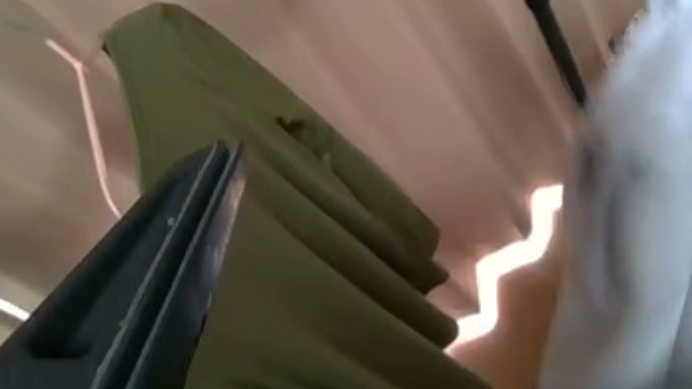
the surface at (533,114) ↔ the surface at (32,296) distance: 32.3 in
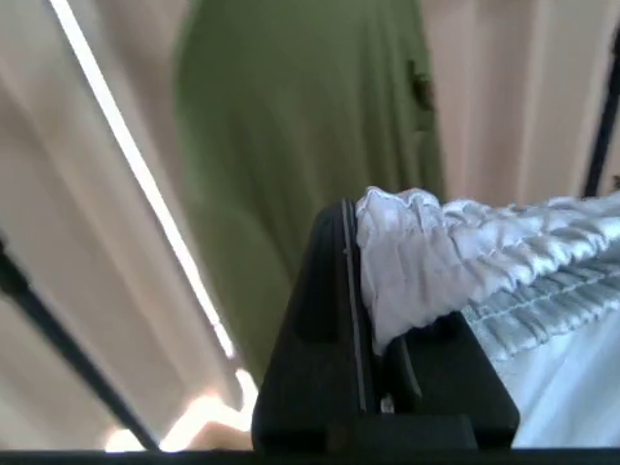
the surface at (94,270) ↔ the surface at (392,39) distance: 24.2 in
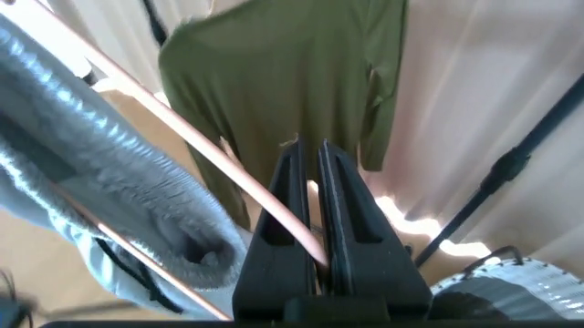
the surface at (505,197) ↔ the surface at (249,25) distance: 32.3 in
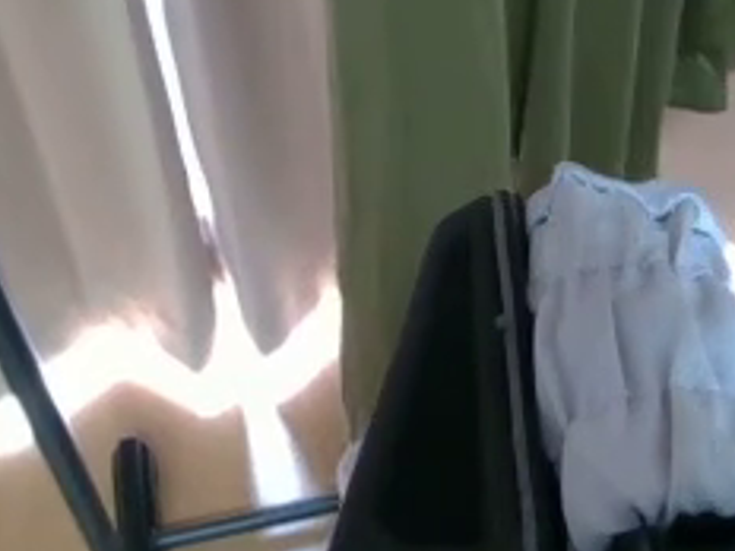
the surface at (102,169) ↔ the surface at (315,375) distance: 12.0 in
